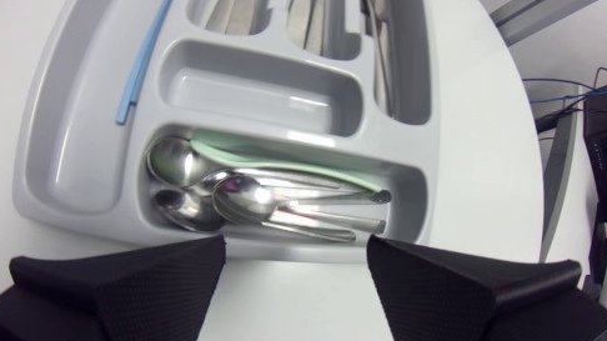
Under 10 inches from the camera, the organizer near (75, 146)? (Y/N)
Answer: Y.
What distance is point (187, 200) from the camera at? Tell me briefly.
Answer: Roughly 6.1 inches from the viewpoint.
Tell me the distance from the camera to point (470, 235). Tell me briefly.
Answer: About 10.0 inches.
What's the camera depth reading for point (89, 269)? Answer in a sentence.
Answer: It's roughly 1.8 inches from the lens.
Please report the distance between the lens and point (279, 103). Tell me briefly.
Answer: 7.6 inches from the camera.
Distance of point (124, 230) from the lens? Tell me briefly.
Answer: Around 5.1 inches.
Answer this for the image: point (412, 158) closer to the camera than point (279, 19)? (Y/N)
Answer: N.
